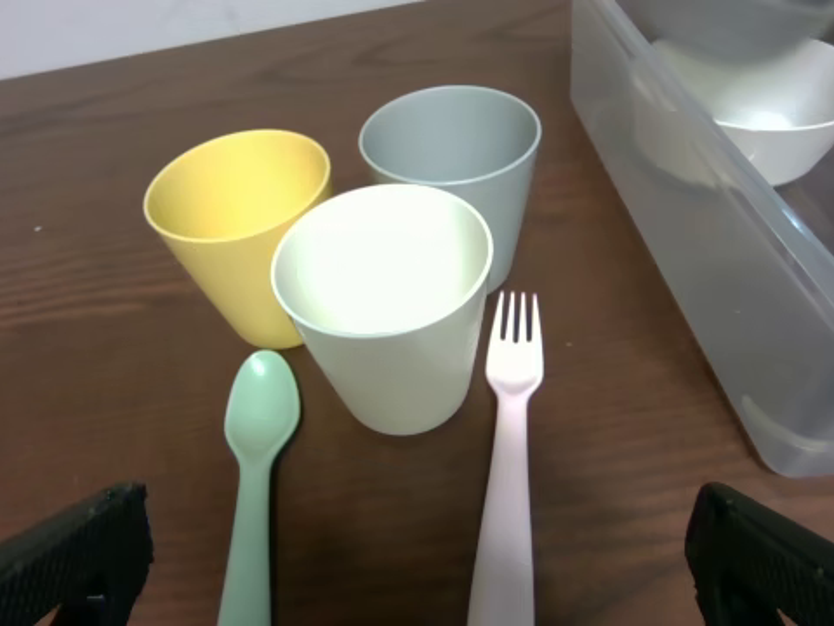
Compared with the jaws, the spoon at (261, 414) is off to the left.
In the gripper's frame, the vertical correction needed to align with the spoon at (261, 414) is 77 mm down.
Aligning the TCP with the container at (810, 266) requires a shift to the right.
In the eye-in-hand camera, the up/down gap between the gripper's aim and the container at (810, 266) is 12 mm up.
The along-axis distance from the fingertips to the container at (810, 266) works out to 84 mm.
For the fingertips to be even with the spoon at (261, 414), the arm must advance 133 mm.
